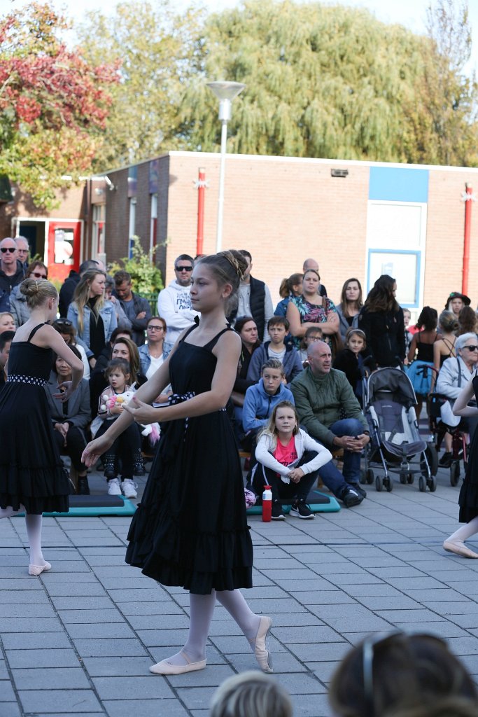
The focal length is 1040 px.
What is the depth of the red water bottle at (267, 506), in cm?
860.9
